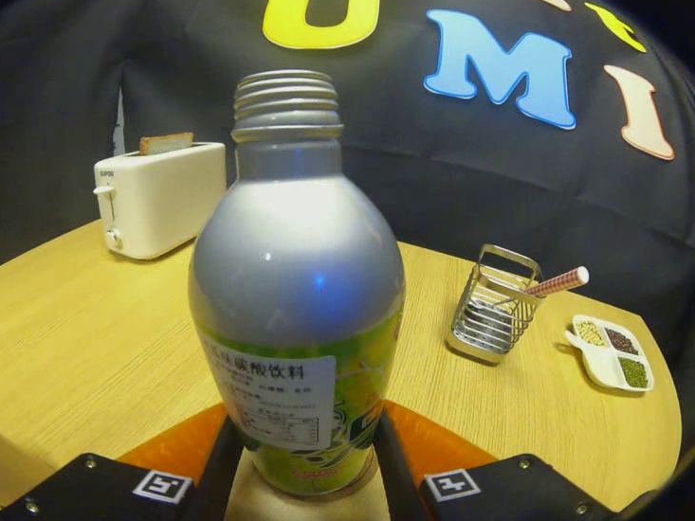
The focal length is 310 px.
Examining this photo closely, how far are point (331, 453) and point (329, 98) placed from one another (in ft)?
0.441

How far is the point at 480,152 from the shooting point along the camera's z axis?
498 mm

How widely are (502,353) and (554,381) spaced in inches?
3.13

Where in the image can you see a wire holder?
[494, 305]

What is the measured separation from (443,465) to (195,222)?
47.5 cm

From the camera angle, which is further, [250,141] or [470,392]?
[470,392]

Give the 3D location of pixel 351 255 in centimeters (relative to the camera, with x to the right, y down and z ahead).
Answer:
(0.1, -0.1, 7.1)

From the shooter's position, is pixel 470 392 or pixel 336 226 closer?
pixel 336 226

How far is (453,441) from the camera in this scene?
0.312 ft

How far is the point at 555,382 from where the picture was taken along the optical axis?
0.801 ft

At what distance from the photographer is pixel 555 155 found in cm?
44.4

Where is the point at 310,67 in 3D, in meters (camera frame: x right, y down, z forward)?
(-0.061, -0.468, 0.529)

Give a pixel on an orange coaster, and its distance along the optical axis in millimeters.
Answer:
[176, 446], 81 millimeters

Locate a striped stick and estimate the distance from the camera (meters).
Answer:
[556, 283], 0.201 meters

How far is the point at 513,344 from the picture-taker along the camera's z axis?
0.850 ft

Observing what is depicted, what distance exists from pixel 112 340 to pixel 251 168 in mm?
295

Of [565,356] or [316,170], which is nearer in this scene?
[316,170]

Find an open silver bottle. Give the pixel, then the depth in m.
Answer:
[297,261], 0.067 m

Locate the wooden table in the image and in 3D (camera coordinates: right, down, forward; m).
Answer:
[78,347], at (-0.276, 0.098, 0.218)

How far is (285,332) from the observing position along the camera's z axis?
6.7 centimetres

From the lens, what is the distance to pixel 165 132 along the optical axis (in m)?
0.706

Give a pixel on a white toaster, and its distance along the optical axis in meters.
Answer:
(159, 201), 0.356 meters

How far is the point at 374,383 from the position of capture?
8.9 centimetres
